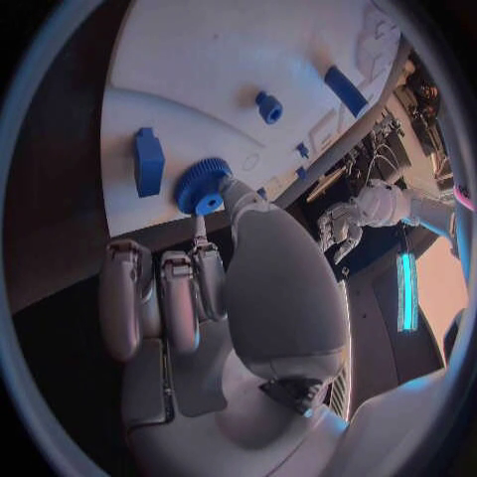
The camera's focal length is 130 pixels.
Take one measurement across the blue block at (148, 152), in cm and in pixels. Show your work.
Real size ≈ 3.2 cm
Endpoints: (147, 127), (151, 195)
Size in pixels = √((151 - 147)² + (195 - 127)²) = 68 px
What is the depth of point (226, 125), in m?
0.09
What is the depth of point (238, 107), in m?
0.07
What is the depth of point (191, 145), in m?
0.08
